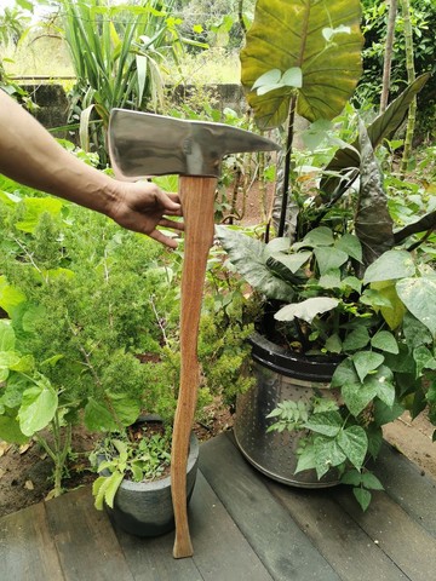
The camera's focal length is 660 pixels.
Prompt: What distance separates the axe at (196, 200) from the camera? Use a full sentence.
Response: From the viewpoint of this photo, the axe at (196, 200) is 50.9 inches away.

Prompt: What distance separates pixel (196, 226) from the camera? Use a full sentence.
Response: From the viewpoint of this photo, pixel (196, 226) is 51.7 inches away.

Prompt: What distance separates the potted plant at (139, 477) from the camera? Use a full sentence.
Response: From the viewpoint of this photo, the potted plant at (139, 477) is 61.9 inches away.

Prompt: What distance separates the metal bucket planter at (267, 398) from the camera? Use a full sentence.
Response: From the viewpoint of this photo, the metal bucket planter at (267, 398) is 69.8 inches away.

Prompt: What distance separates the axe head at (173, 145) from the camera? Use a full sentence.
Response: From the viewpoint of this photo, the axe head at (173, 145) is 49.0 inches away.

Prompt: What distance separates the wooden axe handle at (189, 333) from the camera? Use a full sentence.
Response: From the viewpoint of this photo, the wooden axe handle at (189, 333) is 54.2 inches away.

